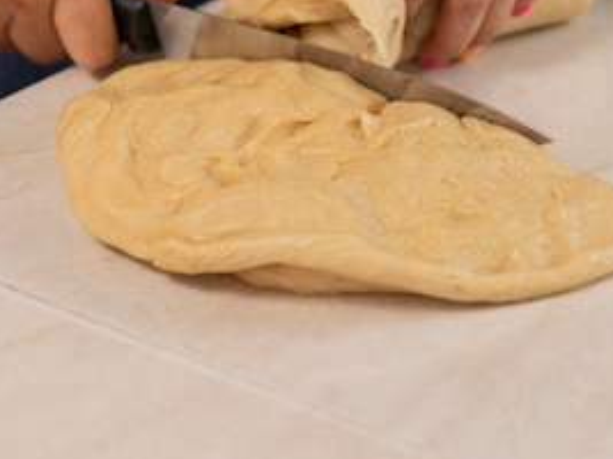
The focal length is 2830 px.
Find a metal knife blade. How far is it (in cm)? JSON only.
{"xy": [258, 42], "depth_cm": 114.7}
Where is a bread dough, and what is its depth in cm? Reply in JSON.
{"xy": [334, 189], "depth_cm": 105.1}
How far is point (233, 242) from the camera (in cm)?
101.2
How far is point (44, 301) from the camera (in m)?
1.026
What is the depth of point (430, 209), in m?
1.052
